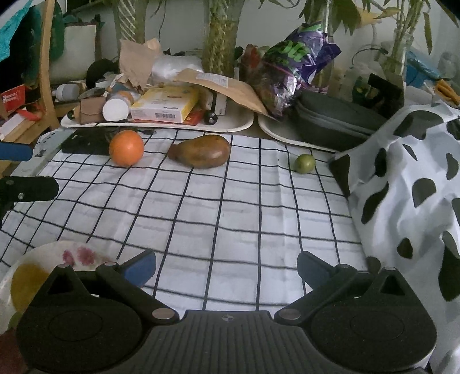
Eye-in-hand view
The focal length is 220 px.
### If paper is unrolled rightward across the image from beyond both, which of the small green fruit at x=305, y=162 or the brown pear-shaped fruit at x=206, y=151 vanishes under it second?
The small green fruit.

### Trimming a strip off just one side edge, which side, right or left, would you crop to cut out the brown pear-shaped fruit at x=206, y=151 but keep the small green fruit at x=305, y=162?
Left.

